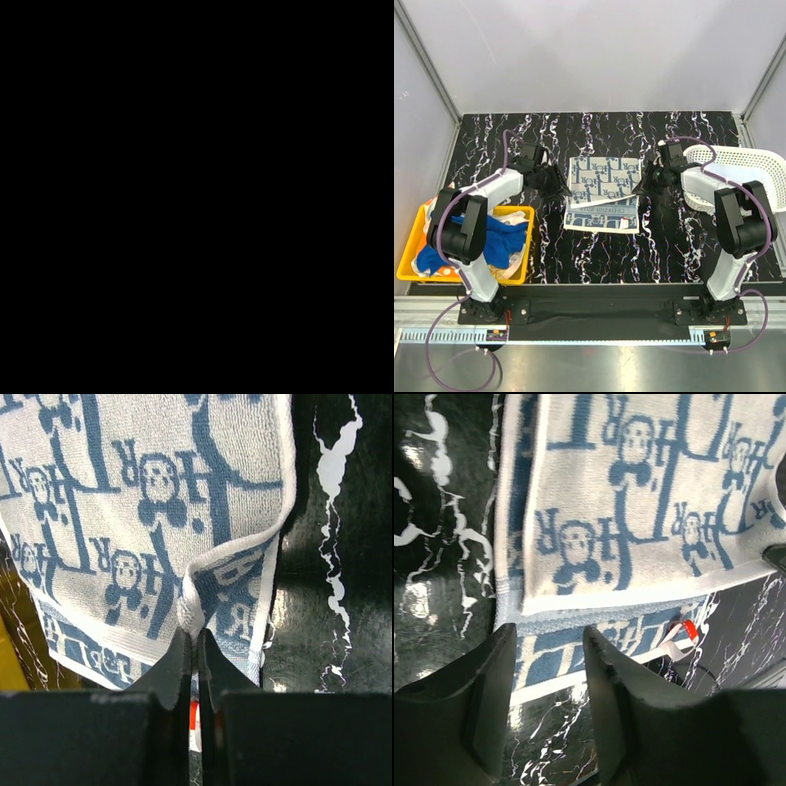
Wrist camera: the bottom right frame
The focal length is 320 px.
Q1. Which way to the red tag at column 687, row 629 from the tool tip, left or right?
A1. Right

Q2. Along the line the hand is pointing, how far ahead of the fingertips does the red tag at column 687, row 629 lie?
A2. 9.8 cm

